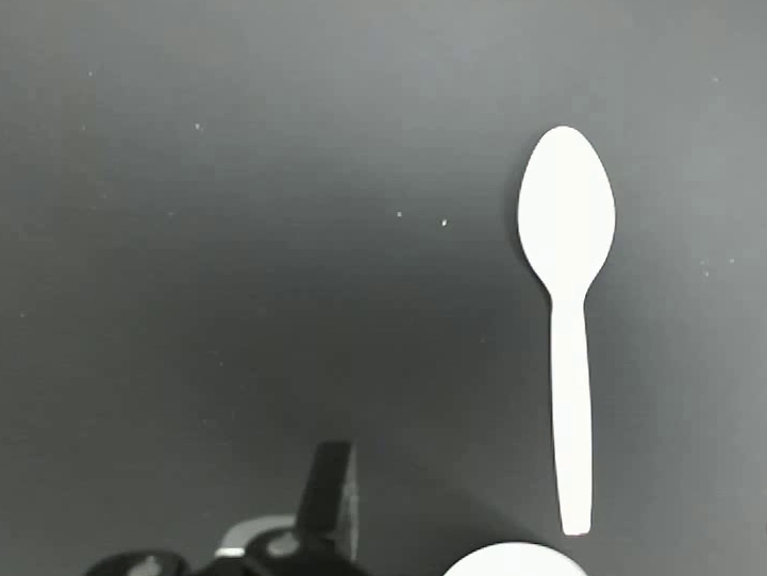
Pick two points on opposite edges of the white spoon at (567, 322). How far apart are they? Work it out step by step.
Actual span ≈ 14.6 cm
Endpoints: (567, 127), (567, 533)
Span in pixels = 533 - 127 = 406 px
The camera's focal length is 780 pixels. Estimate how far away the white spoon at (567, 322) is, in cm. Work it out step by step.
Depth = focal length · actual span / span in pixels = 780 · 14.6 / 406 = 28.0 cm
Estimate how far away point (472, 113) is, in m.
0.253
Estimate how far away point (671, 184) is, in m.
0.260
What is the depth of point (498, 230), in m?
0.264
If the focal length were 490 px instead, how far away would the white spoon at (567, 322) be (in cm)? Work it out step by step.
Depth = focal length · actual span / span in pixels = 490 · 14.6 / 406 = 17.6 cm
